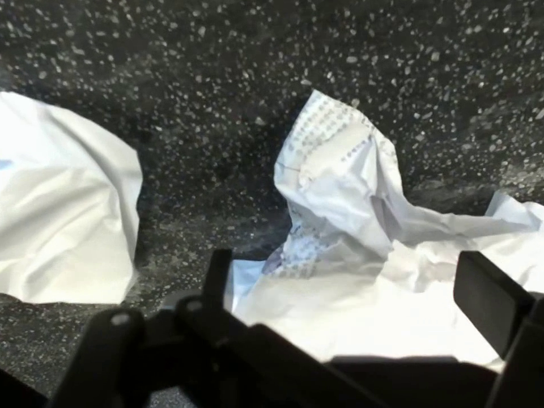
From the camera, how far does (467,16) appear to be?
0.147m

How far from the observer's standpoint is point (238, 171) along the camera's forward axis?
7.50 inches

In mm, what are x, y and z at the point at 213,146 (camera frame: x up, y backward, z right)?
(25, -182, -26)

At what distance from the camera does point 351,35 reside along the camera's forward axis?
151 millimetres

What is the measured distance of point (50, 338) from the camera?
283 millimetres

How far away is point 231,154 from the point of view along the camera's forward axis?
7.28 inches

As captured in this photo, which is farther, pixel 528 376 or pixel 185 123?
pixel 185 123

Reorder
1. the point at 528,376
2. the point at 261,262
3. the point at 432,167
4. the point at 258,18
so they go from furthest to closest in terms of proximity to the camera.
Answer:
the point at 261,262, the point at 432,167, the point at 258,18, the point at 528,376

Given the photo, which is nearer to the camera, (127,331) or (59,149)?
(127,331)

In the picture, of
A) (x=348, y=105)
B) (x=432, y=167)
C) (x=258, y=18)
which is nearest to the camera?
(x=258, y=18)

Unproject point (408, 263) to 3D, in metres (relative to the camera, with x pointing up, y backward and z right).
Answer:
(-0.027, -0.193, 0.063)

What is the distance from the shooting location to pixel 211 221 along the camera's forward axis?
211mm

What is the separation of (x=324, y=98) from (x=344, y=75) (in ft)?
0.044

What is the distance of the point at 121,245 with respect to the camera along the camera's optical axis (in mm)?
190

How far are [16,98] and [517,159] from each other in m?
0.207

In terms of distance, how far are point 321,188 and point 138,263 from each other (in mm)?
126

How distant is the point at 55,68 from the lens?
15.8 cm

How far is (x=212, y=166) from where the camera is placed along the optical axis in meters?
0.189

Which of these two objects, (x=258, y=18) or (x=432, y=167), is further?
(x=432, y=167)

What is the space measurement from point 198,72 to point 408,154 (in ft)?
0.319

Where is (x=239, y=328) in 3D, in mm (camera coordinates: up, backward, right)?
(-29, -98, -8)

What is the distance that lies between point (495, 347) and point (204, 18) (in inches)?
5.79

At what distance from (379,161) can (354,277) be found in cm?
4.9
